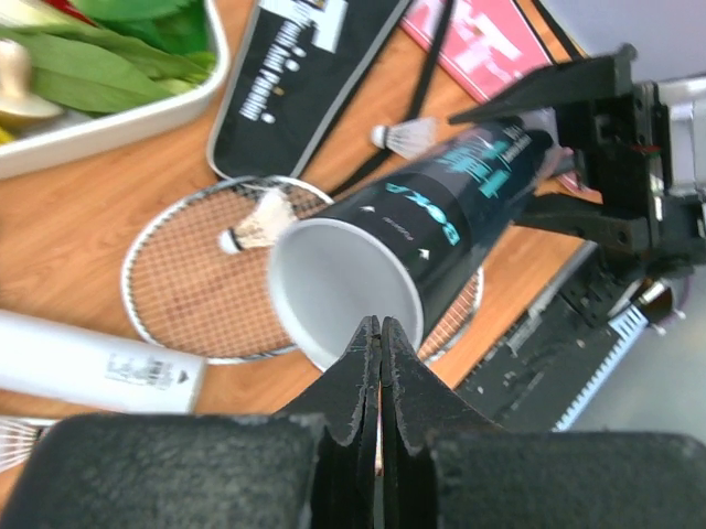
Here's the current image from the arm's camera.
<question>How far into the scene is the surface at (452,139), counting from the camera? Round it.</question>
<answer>Approx. 26 centimetres.</answer>
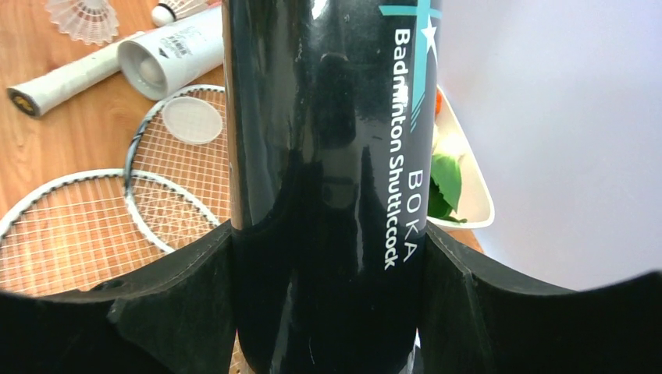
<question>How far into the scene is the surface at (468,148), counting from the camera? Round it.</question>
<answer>Approx. 62 centimetres.</answer>
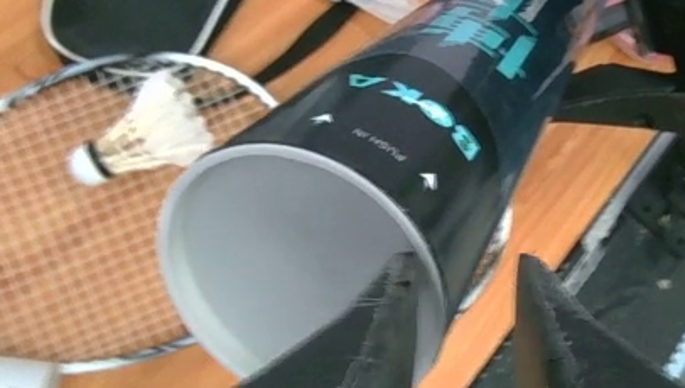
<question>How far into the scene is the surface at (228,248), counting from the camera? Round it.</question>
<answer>Approx. 17 centimetres.</answer>
